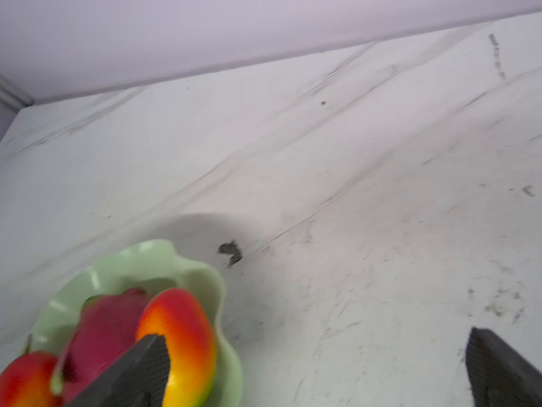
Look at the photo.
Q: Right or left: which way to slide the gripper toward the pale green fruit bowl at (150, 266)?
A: My answer: left.
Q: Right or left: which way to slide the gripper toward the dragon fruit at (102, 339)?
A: My answer: left.
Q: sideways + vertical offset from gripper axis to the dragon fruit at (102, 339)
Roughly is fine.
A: The alignment correction needed for the dragon fruit at (102, 339) in the gripper's own frame is 16 cm to the left and 13 cm down.
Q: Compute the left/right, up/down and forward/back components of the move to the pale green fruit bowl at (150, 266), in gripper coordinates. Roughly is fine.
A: Move the gripper 16 cm to the left, 13 cm down and 18 cm forward.
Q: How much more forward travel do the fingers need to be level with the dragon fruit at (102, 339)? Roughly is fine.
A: 10 cm.
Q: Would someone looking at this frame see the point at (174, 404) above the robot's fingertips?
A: Nope.
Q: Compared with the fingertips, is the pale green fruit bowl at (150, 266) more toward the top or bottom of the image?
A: The pale green fruit bowl at (150, 266) is nearer the top of the image than the fingertips.
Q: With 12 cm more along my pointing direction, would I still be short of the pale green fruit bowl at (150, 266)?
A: Yep.
